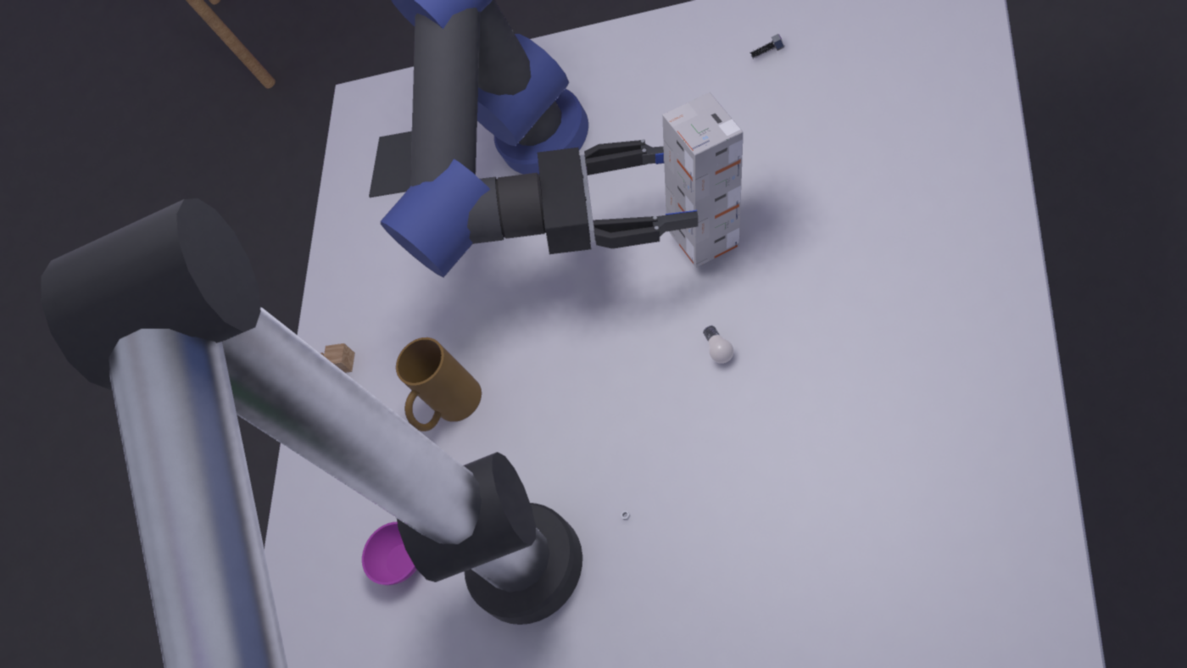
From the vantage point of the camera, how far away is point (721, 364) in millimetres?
1658

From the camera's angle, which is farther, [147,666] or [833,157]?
[147,666]

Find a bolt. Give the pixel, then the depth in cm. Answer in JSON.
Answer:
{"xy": [768, 47], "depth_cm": 184.4}

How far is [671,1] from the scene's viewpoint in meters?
2.838

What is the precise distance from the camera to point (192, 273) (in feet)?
3.158

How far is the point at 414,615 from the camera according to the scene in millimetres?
1651

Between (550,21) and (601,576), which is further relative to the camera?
(550,21)

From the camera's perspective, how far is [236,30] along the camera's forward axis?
10.873ft

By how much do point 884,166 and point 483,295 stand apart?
55.0 cm

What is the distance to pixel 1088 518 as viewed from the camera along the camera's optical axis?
6.700 feet

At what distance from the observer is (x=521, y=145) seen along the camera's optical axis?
189.4 cm

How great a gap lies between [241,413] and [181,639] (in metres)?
0.234

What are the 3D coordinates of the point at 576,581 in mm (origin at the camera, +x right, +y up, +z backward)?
(-19, -286, -1584)

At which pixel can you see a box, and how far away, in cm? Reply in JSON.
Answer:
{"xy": [704, 176], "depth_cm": 157.2}

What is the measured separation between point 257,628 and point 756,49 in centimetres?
116.2

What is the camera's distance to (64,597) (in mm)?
2686

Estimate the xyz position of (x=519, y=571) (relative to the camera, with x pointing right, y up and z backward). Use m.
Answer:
(-0.083, -0.267, -1.537)

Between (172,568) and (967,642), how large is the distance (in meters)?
0.826

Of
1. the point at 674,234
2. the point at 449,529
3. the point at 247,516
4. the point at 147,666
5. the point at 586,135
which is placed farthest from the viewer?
the point at 147,666
